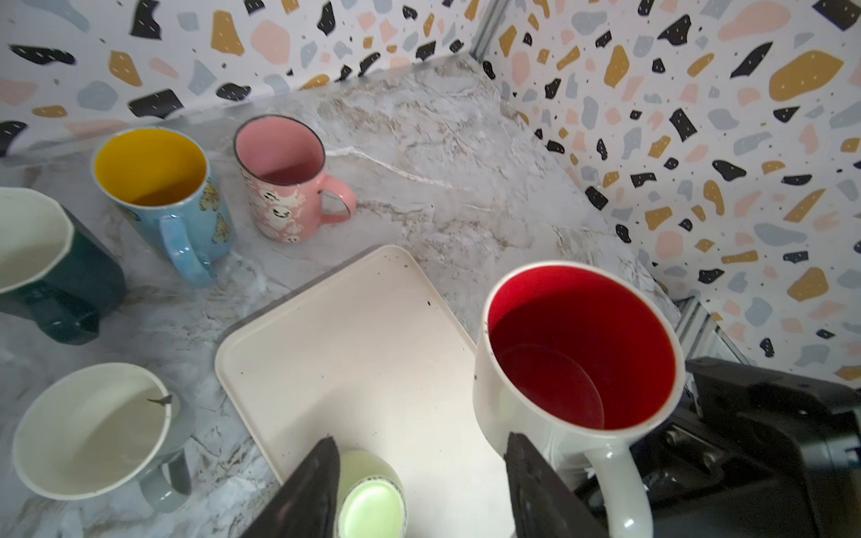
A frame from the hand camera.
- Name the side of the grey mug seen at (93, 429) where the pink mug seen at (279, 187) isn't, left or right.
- Left.
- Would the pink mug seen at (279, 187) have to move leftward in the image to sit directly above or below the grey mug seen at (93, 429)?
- Yes.
